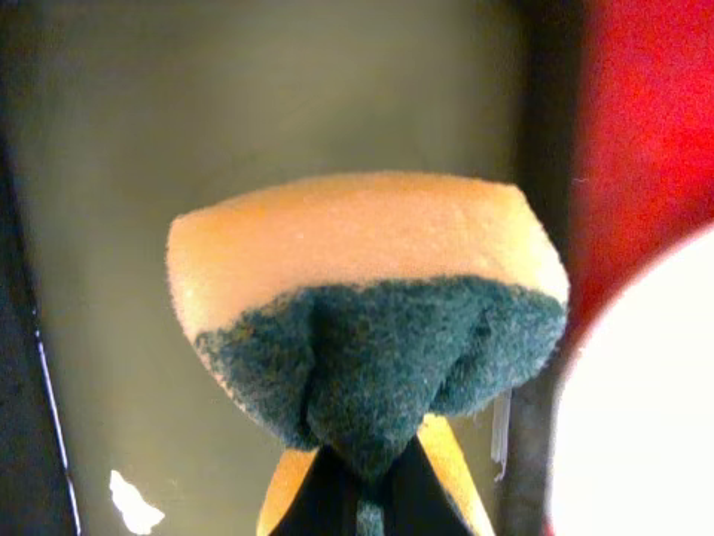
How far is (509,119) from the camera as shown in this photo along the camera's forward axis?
154mm

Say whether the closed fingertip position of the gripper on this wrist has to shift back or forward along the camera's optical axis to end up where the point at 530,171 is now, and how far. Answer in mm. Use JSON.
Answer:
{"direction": "forward", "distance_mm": 62}

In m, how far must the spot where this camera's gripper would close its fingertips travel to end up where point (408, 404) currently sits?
0.024

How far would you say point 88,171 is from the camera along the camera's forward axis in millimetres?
163

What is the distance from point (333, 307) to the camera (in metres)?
0.071

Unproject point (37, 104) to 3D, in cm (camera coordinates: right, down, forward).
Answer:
(-10.2, -5.2, 15.8)

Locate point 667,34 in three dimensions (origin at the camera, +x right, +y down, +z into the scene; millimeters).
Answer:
(98, -74, 147)

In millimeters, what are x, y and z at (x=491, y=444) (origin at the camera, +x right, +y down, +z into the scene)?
(52, 68, 184)

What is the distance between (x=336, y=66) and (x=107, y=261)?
0.103 m

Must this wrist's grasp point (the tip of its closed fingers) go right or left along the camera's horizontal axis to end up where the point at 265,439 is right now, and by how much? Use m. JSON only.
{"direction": "left", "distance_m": 0.038}

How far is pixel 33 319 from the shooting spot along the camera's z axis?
0.574 ft

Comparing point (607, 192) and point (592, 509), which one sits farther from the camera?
point (592, 509)

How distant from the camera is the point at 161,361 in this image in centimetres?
18.1

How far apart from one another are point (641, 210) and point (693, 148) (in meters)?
0.026

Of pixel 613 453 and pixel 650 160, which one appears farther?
pixel 613 453

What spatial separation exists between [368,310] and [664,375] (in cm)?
15.9

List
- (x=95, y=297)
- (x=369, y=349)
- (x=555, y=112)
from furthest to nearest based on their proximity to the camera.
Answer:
1. (x=95, y=297)
2. (x=555, y=112)
3. (x=369, y=349)

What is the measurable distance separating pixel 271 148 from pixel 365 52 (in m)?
0.042

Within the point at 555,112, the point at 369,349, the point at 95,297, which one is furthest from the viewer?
the point at 95,297

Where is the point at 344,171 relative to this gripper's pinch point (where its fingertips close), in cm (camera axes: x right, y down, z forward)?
(-0.7, -6.6, 6.6)

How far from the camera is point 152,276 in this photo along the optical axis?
173 millimetres

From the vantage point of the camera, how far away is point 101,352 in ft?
0.592

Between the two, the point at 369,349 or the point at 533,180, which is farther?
the point at 533,180

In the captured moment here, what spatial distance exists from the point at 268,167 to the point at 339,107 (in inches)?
1.20

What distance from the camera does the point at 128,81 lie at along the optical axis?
0.155 meters

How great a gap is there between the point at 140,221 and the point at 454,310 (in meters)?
0.131

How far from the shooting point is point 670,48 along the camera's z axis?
0.148 m
